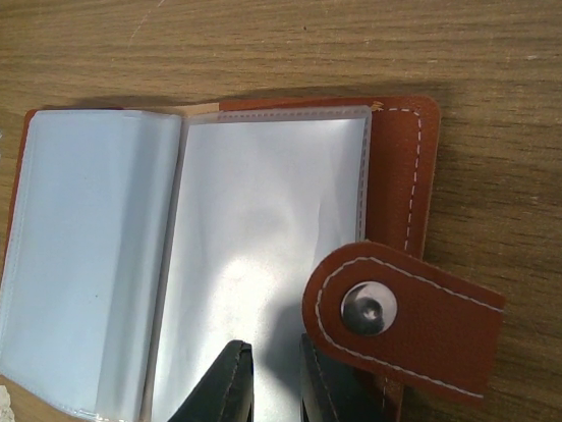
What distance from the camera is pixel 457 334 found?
62mm

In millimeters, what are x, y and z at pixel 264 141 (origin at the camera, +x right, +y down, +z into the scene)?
(-4, -18, 105)

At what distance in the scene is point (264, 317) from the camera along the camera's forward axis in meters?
0.099

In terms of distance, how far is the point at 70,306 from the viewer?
12.3 centimetres

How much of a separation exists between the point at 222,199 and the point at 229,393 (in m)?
0.054

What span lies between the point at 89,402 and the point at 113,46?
0.401 ft

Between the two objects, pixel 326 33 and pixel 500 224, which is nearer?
pixel 500 224

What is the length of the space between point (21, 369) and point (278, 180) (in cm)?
11.3

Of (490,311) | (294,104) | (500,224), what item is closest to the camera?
(490,311)

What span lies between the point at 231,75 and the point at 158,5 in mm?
45

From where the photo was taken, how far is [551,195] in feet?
0.265

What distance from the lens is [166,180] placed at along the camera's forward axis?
0.118 metres

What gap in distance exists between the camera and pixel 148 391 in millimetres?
115

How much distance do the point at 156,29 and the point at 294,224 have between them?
9.0cm

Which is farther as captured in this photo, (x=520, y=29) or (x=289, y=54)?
(x=289, y=54)

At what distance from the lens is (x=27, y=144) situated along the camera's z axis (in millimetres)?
143

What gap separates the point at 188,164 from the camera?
117 millimetres

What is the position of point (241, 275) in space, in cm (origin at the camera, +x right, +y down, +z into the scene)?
(-1.0, 1.7, 10.3)

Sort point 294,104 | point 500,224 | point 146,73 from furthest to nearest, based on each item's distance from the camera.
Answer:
point 146,73, point 294,104, point 500,224

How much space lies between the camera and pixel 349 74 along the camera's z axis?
0.103 meters

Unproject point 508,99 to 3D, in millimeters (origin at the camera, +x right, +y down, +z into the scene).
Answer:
(49, -24, 86)

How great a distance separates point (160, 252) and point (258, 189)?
1.48 inches

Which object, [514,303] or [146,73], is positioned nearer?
[514,303]
